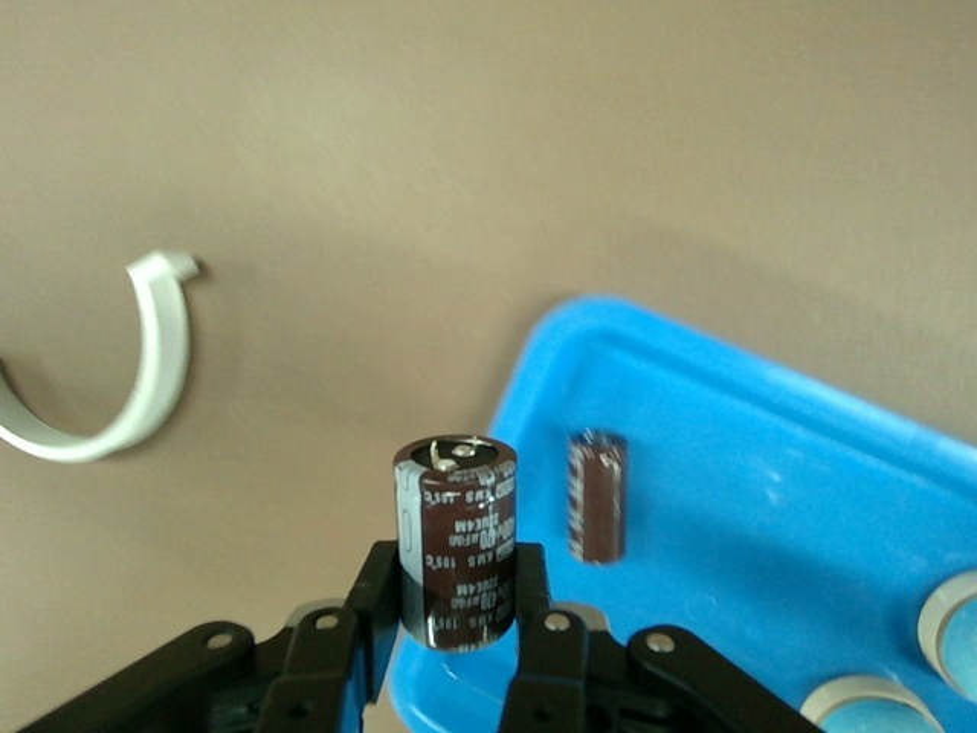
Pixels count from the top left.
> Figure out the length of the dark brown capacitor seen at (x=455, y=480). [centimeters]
5.2 cm
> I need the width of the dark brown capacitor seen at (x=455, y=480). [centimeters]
2.8 cm
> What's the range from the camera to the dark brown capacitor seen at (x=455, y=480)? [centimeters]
13.4 cm
